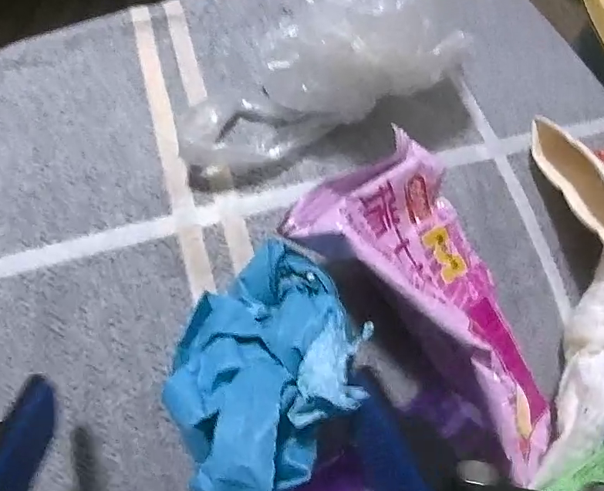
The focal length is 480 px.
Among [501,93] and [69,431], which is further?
[501,93]

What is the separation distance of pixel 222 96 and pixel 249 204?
4.7cm

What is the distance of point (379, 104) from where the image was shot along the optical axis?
7.27 inches

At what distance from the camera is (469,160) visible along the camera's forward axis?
0.183 meters

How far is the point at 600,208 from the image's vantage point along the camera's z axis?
151mm

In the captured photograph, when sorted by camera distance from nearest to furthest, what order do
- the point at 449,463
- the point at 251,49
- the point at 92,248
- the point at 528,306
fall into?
the point at 449,463 → the point at 92,248 → the point at 528,306 → the point at 251,49

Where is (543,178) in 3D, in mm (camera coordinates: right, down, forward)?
(107, -29, 187)

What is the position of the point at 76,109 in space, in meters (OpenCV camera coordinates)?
(-0.083, -0.053, 0.160)

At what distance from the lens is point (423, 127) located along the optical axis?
18.5 centimetres

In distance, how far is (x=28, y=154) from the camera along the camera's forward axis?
149 millimetres

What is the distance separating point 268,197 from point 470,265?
0.236 ft

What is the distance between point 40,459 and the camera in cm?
8.6

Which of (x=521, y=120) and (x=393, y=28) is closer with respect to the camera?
(x=393, y=28)

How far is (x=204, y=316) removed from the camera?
0.125 meters

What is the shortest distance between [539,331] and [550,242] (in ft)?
0.124

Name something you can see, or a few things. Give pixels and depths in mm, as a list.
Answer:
- crumpled blue glove (264, 374): 106 mm

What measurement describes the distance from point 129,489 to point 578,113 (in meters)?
0.253

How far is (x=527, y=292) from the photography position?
0.165 metres
